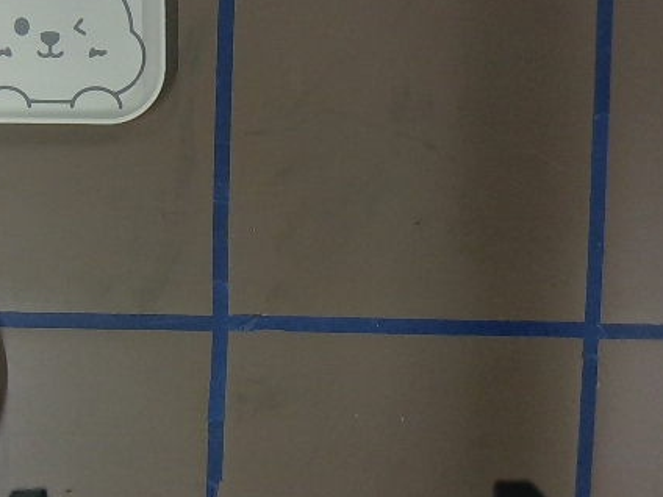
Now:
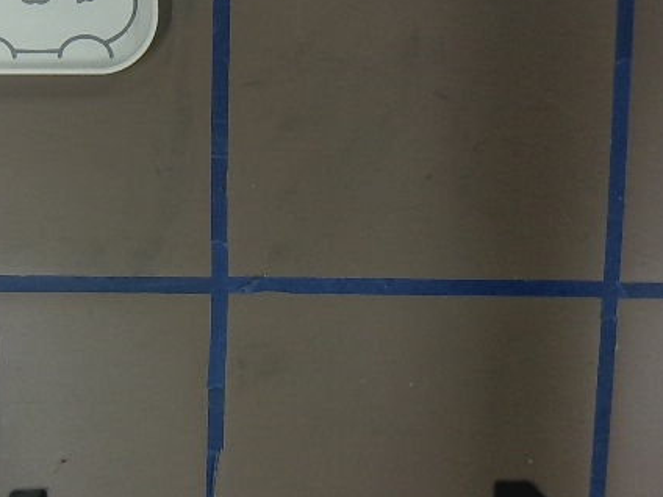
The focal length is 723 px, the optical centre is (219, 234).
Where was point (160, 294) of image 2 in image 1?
[163, 331]
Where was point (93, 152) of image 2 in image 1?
[101, 196]
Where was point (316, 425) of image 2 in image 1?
[311, 458]
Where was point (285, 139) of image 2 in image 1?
[283, 186]
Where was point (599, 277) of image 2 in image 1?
[581, 319]
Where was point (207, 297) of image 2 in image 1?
[208, 334]
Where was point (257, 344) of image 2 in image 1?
[255, 380]
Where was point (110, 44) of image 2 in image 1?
[119, 96]
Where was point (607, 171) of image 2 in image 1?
[587, 218]
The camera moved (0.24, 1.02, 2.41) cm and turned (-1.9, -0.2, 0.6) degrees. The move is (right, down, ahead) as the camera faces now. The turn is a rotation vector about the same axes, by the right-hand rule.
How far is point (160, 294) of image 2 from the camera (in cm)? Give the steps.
Same point in image 1: (163, 331)
Lens distortion: small
Without the rotation = (163, 331) rotated by (1.9, 0.2, -0.6) degrees = (167, 307)
Parallax in y = 307 − 294 = 13 px
Pixels from centre = 307 − 234 = 73 px
Depth = (focal length × move down − pixels from centre × move ahead) ÷ parallax = (723 × 1.02 − 73 × 2.41) ÷ 13 = (737.46 − 175.93) ÷ 13 = 561.53 ÷ 13 = 43.2 cm
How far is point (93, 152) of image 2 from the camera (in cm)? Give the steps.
Same point in image 1: (101, 196)
Lens distortion: small
Without the rotation = (101, 196) rotated by (1.9, 0.2, -0.6) degrees = (103, 173)
Parallax in y = 173 − 152 = 21 px
Pixels from centre = 173 − 234 = -61 px
Depth = (focal length × move down − pixels from centre × move ahead) ÷ parallax = (723 × 1.02 − (-61) × 2.41) ÷ 21 = (737.46 − (-147.01)) ÷ 21 = 884.47 ÷ 21 = 42.1 cm
